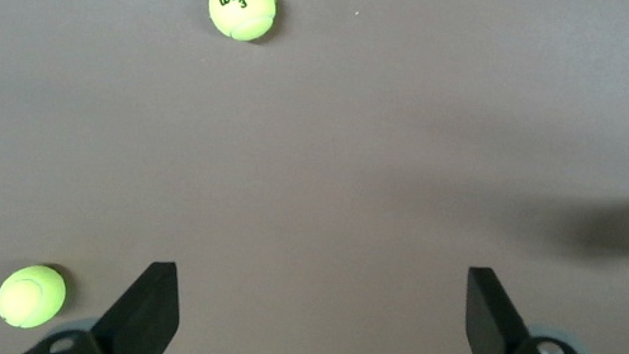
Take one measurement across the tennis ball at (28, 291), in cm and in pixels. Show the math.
Real size ≈ 6.6 cm
Edge pixels: (18, 270), (43, 321)
Apparent size = √((43 − 18)² + (321 − 270)²) = 57 px
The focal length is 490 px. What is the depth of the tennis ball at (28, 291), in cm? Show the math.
Depth = focal length × real size / apparent size = 490 × 6.6 / 57 = 56.7 cm
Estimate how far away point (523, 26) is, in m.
0.561
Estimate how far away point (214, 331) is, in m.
0.613
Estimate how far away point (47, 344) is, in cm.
10.7
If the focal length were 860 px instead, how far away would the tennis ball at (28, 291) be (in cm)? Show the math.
Depth = focal length × real size / apparent size = 860 × 6.6 / 57 = 99.6 cm
